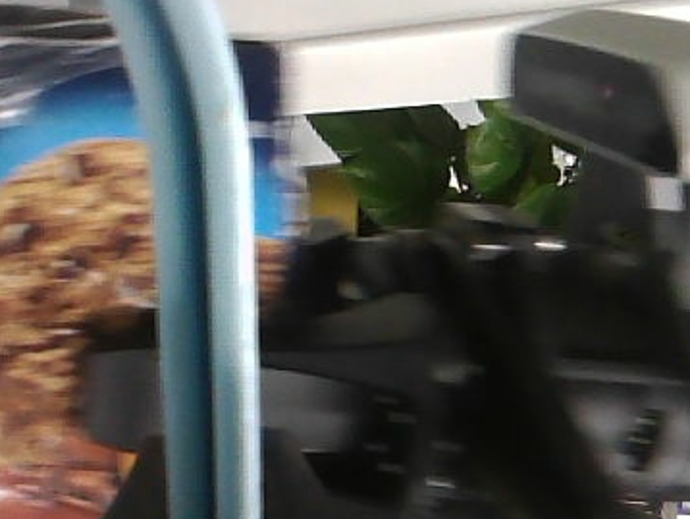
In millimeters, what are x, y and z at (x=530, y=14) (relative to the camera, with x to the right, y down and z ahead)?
(259, -346, 1401)

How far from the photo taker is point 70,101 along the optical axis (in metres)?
0.19

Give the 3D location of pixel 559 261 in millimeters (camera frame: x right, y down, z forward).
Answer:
(49, 1, 230)

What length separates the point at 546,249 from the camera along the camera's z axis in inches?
9.20

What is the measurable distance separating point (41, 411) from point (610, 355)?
12.4 centimetres

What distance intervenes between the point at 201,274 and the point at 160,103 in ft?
0.06

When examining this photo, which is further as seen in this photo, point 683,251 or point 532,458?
point 683,251

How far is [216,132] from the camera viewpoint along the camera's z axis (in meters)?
0.09

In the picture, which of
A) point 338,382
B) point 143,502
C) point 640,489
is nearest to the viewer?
point 143,502

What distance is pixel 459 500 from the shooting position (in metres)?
0.20

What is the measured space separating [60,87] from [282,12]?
1393mm

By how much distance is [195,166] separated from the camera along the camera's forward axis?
91 mm

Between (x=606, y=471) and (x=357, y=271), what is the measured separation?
65 mm

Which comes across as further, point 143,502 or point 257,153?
point 257,153

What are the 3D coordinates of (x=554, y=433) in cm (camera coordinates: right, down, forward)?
(4.1, 3.4, 19.6)

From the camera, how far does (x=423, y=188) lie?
182.9 cm

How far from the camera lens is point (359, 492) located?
0.20 meters

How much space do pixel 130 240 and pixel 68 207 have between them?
0.01m

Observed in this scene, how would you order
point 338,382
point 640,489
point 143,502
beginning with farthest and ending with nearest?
point 640,489 > point 338,382 > point 143,502

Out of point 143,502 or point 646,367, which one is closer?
point 143,502

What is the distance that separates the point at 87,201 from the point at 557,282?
0.11 meters

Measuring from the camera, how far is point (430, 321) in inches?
8.07

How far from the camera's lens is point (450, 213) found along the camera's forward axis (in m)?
0.26
